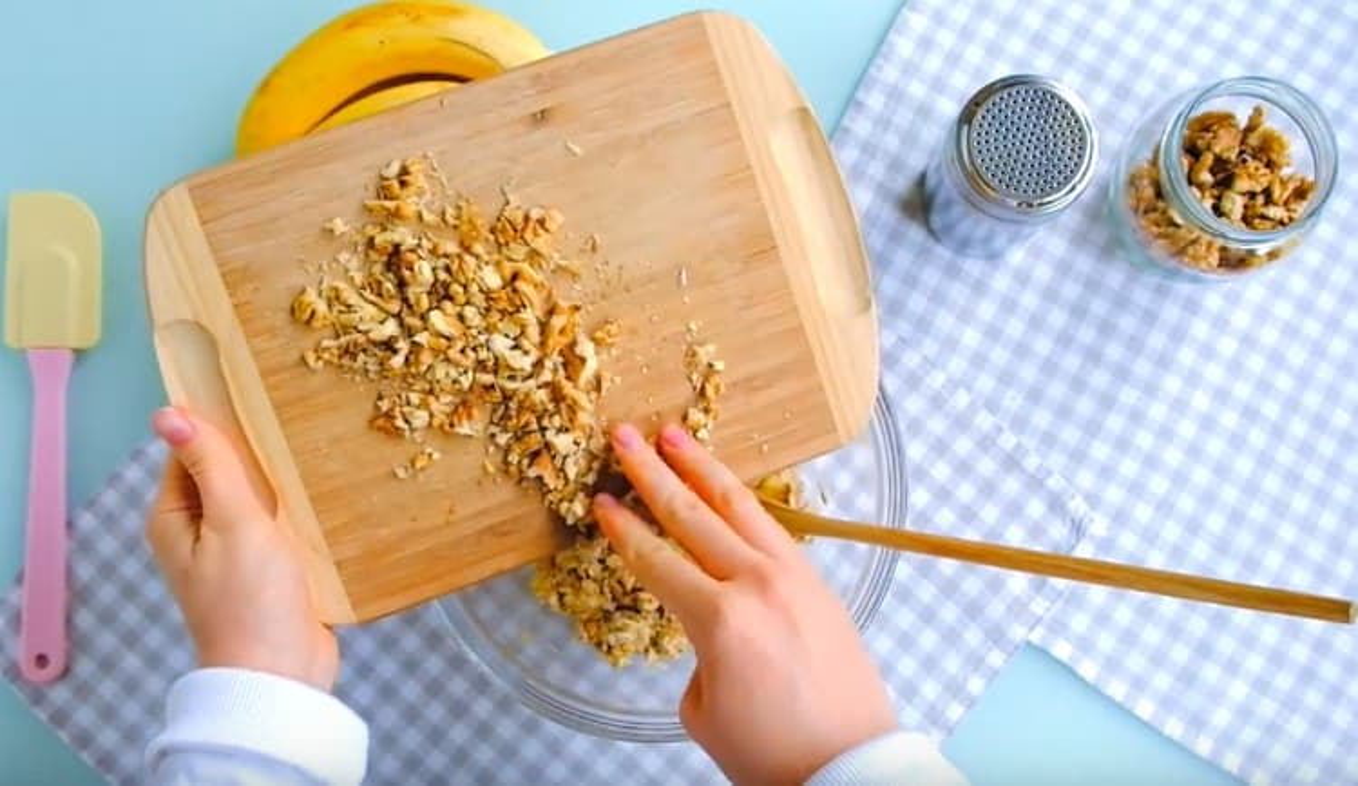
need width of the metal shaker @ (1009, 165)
64 millimeters
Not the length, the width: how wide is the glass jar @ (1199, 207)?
89 millimeters
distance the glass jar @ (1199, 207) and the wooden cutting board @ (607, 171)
281 millimeters
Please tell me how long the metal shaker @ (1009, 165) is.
92 millimeters
